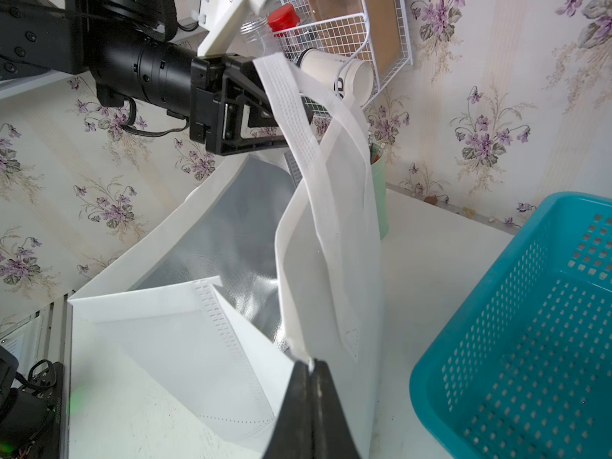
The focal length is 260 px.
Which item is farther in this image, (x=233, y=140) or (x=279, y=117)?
(x=233, y=140)

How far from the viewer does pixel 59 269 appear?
611 mm

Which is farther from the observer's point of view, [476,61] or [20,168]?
[20,168]

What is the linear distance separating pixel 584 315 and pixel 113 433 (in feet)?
2.14

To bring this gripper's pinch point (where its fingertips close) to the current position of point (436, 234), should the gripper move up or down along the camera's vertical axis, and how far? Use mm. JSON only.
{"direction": "up", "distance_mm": 42}

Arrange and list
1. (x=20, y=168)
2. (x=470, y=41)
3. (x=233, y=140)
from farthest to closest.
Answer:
(x=20, y=168), (x=470, y=41), (x=233, y=140)

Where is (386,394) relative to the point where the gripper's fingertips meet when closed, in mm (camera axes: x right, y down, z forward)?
(98, 140, 223)

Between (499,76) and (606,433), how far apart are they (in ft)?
1.41

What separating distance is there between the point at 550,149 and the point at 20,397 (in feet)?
2.78

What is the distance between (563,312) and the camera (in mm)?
336

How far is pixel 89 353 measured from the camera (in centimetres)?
48.0

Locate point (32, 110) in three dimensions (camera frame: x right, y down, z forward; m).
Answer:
(-0.524, -0.213, 0.491)

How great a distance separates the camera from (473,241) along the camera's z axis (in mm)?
448

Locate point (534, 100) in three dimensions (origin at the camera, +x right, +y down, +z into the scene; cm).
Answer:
(33.4, -17.6, 37.5)

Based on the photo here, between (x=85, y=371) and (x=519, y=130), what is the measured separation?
822 mm

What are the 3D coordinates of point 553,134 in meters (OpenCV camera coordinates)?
(0.364, -0.130, 0.376)

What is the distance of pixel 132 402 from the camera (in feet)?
1.29

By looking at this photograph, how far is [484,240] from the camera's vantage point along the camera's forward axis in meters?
0.44

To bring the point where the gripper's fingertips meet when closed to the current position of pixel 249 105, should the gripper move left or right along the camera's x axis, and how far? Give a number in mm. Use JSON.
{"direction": "left", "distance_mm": 50}

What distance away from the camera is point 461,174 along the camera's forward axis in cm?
50.9

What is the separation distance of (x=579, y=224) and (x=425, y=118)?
0.29 metres

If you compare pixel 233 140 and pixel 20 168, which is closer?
pixel 233 140

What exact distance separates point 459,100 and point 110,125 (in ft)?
2.33

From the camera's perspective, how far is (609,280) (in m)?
0.34

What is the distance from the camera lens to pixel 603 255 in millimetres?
334

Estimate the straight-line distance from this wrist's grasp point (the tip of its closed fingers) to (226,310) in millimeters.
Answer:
67

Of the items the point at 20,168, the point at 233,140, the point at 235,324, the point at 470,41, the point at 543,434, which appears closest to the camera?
the point at 235,324
